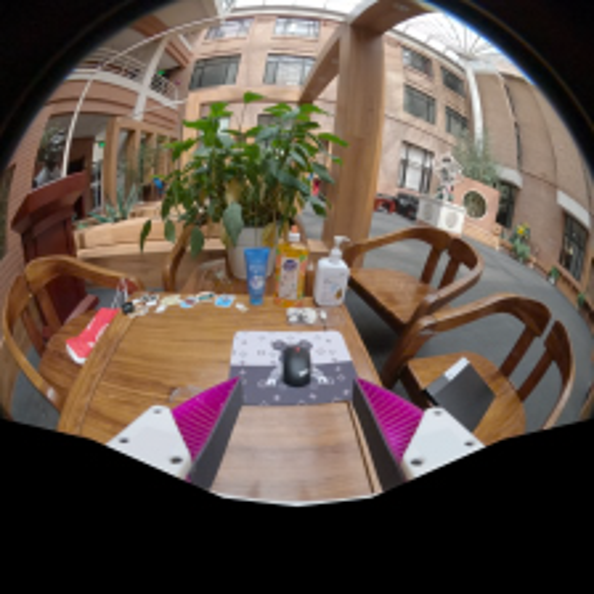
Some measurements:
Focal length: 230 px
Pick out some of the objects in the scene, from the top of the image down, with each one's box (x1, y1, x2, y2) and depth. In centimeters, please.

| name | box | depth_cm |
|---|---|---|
| wooden chair | [345, 225, 483, 331] | 107.9 |
| orange liquid bottle | [273, 225, 308, 308] | 57.5 |
| white pump bottle | [313, 236, 350, 308] | 63.0 |
| blue tube | [244, 247, 270, 305] | 58.8 |
| black computer mouse | [284, 345, 310, 387] | 44.0 |
| black book | [424, 358, 493, 432] | 56.9 |

